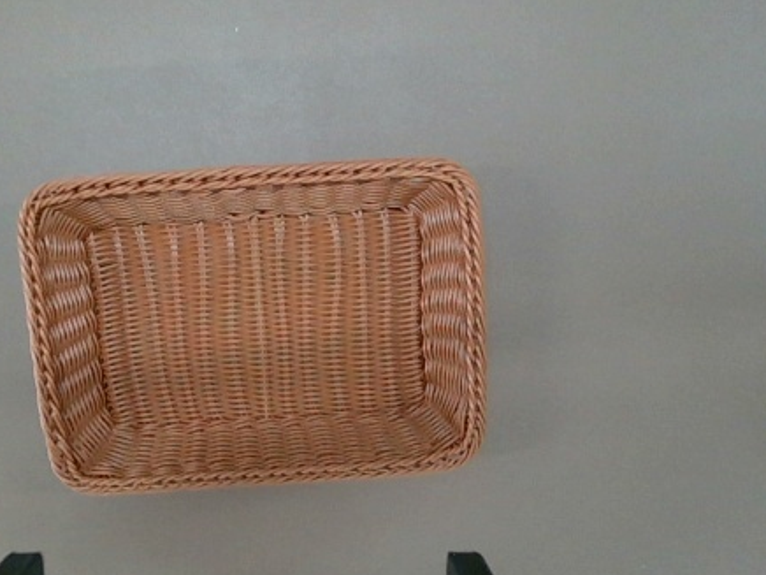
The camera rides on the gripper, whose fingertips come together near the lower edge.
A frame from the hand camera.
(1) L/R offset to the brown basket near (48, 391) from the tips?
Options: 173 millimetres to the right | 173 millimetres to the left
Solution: 173 millimetres to the left
